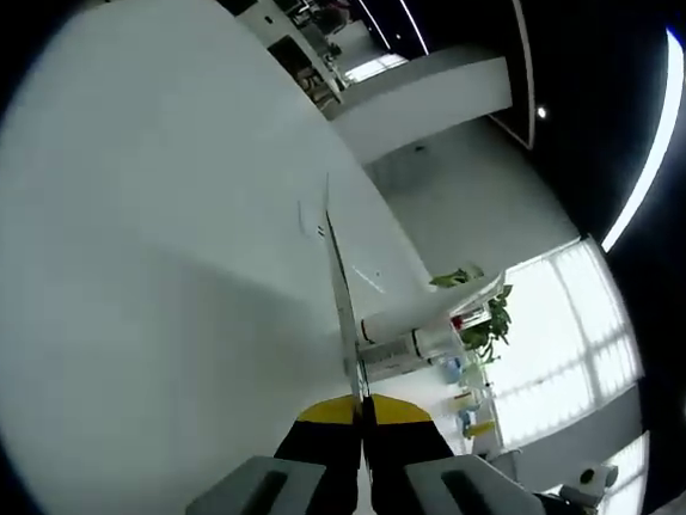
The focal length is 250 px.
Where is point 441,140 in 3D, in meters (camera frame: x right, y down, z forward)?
(1.343, -1.679, 3.088)

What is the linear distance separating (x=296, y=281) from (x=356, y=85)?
2.860 m

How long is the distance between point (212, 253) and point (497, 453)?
2.655 meters

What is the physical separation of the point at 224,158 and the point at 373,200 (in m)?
0.681

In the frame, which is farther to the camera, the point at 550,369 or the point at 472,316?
the point at 550,369

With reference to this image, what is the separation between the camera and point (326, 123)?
0.735m

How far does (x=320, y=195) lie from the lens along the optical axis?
0.410 metres

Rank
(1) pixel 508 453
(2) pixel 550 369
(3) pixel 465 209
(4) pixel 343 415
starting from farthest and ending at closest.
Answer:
(3) pixel 465 209
(2) pixel 550 369
(1) pixel 508 453
(4) pixel 343 415

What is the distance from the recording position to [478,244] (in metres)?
2.364

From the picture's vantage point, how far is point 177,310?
0.397 feet

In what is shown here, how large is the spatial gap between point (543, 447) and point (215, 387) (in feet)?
9.073

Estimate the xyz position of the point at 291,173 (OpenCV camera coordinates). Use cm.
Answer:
(-7.4, -11.9, 34.0)

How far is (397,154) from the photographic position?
130.69 inches

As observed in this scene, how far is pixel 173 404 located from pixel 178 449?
0.080 ft

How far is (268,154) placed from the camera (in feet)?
0.986

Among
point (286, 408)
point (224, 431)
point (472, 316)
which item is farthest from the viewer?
point (472, 316)

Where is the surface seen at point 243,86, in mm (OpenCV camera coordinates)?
(-160, -271, 307)

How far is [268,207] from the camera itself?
256 millimetres

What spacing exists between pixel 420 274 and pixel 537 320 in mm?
1678

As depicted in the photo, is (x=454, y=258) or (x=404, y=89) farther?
(x=454, y=258)

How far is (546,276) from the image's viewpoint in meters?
1.928

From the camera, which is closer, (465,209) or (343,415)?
(343,415)

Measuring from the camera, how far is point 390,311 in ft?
0.800
